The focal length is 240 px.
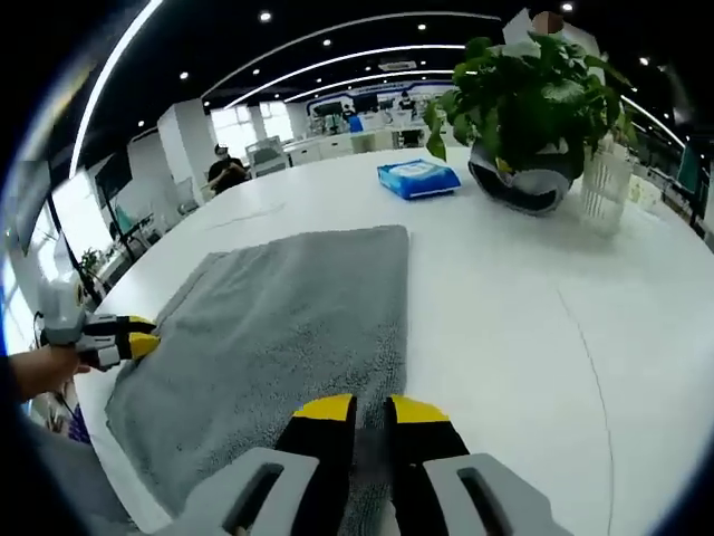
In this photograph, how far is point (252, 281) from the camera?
0.256 metres

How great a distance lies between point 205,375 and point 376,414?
6.00 inches

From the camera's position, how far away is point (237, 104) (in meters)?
3.607

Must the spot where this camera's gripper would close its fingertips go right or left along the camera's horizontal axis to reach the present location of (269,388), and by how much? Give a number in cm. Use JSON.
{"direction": "left", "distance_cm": 7.9}

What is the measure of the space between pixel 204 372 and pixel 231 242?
0.304 m

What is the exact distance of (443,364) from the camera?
0.486ft

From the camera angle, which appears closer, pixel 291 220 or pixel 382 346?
pixel 382 346

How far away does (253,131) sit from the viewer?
4275 mm

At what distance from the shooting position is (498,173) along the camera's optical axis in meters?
0.273

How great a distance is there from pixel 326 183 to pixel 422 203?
0.311m

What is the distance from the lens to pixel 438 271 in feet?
0.728

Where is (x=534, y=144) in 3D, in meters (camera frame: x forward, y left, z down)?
(0.205, -0.216, -0.182)

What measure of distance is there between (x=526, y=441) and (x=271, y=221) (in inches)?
19.05

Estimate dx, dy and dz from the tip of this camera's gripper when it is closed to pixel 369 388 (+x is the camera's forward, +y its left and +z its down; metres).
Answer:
(0.003, 0.010, 0.005)

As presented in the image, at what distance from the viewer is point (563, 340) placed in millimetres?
132

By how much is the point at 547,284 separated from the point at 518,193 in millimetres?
171

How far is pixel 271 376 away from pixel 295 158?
2.886 m

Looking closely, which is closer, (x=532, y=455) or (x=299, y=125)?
(x=532, y=455)

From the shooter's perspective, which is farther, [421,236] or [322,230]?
[322,230]

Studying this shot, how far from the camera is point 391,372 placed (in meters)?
0.138

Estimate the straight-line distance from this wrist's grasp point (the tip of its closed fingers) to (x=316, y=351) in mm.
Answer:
57

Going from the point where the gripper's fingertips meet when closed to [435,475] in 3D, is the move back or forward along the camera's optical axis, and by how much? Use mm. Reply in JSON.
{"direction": "back", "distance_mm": 79}

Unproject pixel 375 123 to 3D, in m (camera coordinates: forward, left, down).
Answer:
(2.525, -0.104, -2.103)

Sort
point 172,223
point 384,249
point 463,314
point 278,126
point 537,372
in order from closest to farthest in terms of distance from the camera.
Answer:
point 537,372, point 463,314, point 384,249, point 172,223, point 278,126

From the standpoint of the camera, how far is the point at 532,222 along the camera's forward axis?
0.858 ft

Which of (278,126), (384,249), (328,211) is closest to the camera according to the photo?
(384,249)

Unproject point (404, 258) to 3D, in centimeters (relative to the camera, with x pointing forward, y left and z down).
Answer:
(23.2, -3.7, -2.7)
